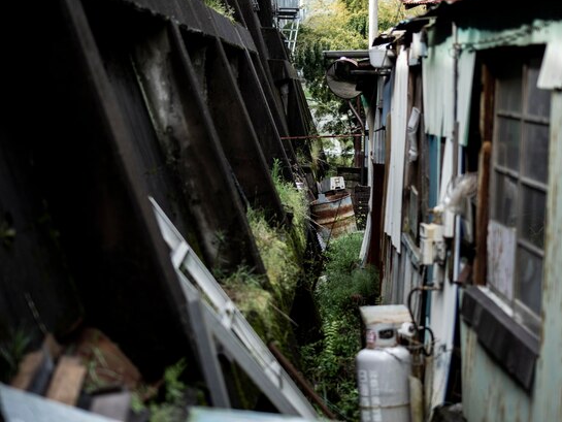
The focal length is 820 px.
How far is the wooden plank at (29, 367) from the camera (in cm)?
379.5
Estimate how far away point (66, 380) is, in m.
3.859
